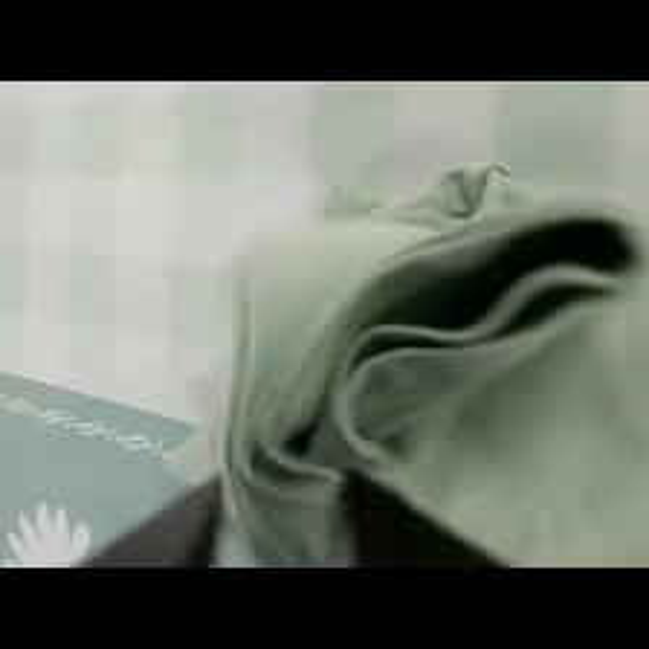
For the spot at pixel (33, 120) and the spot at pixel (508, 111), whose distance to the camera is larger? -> The spot at pixel (33, 120) is the farther one.
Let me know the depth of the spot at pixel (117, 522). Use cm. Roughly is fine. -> The depth is 37cm.
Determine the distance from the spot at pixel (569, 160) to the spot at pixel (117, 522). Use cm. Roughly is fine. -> About 29cm apart.
